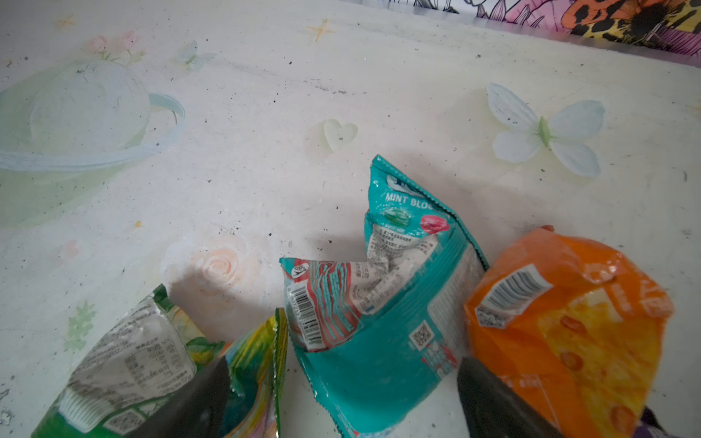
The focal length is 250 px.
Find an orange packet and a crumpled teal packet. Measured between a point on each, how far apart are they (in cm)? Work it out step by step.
Orange packet: at (569, 322), depth ≈ 12.4 cm
Crumpled teal packet: at (379, 341), depth ≈ 12.5 cm
Difference in the image plane ≈ 9.7 cm
Depth difference = 12.5 - 12.4 = 0.1 cm
Distance = √(difference in the image plane² + depth difference²) = √(9.7² + 0.1²) = 9.7 cm
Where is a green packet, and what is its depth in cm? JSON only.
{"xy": [125, 371], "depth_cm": 13.1}
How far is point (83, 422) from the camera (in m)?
0.104
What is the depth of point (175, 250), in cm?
20.8
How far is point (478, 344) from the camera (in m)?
0.126
